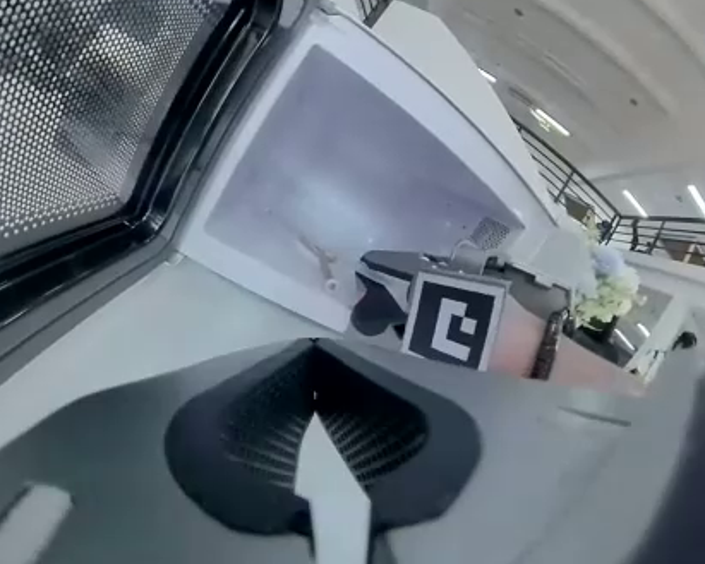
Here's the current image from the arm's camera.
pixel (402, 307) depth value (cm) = 25
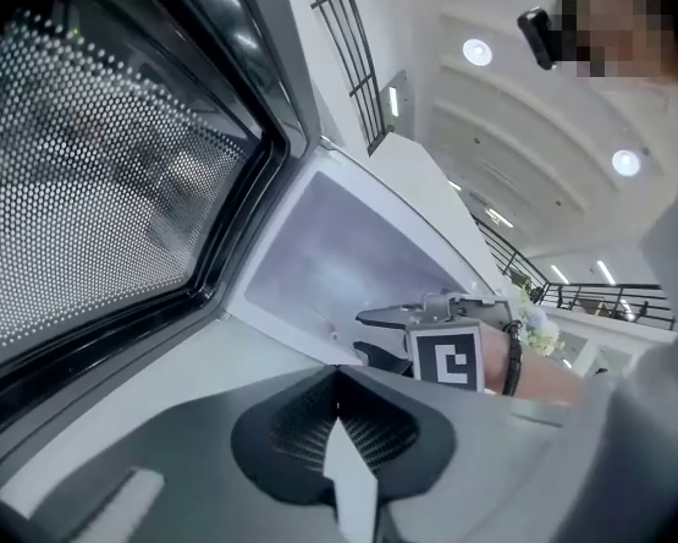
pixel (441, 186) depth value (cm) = 272
